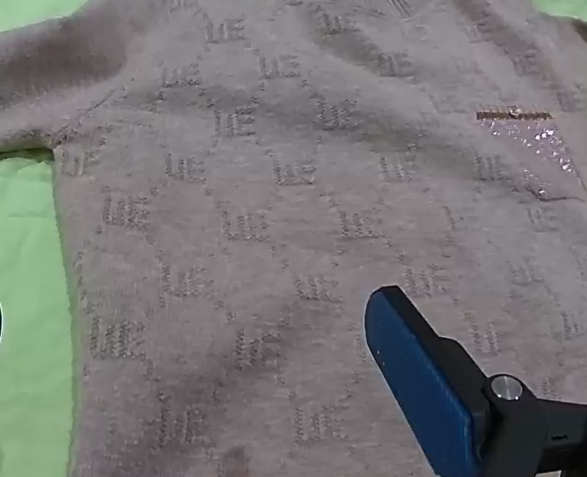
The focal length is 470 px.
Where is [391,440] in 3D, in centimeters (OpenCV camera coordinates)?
(4.4, 8.5, 18.2)

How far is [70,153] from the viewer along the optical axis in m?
0.25

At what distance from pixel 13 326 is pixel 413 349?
19.6 centimetres

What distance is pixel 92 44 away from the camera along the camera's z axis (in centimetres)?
27.3

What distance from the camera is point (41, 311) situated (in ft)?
0.69

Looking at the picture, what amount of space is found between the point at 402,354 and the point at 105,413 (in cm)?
13.5

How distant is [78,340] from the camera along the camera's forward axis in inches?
7.90

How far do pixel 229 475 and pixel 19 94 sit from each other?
0.27 metres

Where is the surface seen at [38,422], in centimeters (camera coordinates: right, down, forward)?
(-11.1, 9.2, 18.2)

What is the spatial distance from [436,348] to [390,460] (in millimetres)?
110

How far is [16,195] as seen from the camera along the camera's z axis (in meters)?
0.24

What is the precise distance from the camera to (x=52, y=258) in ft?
0.74

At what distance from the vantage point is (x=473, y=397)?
79 millimetres

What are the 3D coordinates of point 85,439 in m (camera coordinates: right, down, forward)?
(-0.081, 0.089, 0.172)

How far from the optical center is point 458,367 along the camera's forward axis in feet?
0.29

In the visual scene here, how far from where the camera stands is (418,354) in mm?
95
